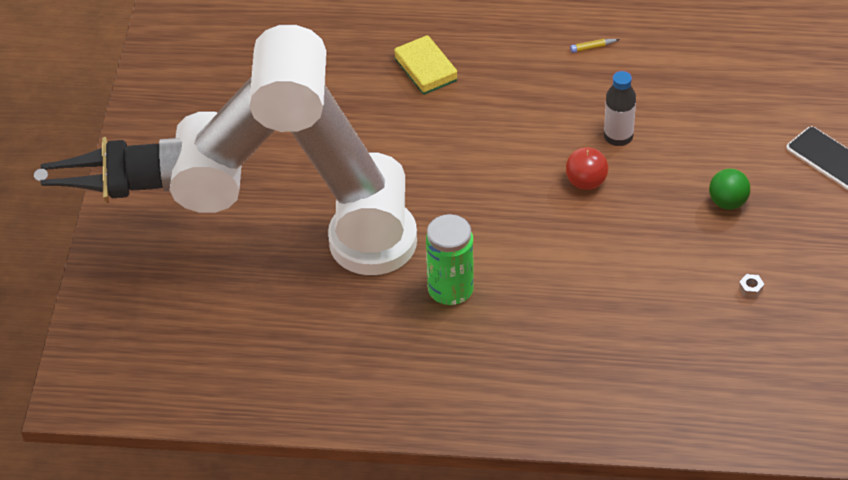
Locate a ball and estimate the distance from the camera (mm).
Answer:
[729,189], 3318 mm

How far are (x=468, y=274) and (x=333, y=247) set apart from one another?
234mm

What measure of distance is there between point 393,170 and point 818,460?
0.794 m

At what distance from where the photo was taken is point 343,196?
3199mm

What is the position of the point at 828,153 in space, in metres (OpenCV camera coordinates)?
(0.671, -0.143, 3.430)

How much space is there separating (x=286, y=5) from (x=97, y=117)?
0.996 meters

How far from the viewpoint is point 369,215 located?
3.202m

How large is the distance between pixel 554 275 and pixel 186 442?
2.108 ft

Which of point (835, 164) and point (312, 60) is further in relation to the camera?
point (835, 164)

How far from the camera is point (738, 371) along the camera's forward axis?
10.343 feet

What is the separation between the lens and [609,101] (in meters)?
3.400

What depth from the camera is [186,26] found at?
12.088ft

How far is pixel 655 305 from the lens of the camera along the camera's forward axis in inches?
127.60

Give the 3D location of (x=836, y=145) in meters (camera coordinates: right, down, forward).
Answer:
(0.686, -0.157, 3.442)

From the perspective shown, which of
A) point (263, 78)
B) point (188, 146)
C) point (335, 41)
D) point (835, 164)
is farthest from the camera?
point (335, 41)

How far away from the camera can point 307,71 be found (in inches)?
118.36

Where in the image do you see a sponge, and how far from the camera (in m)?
(425, 65), 3.566 m

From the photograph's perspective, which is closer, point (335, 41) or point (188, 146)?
point (188, 146)

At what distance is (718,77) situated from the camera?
11.695 feet
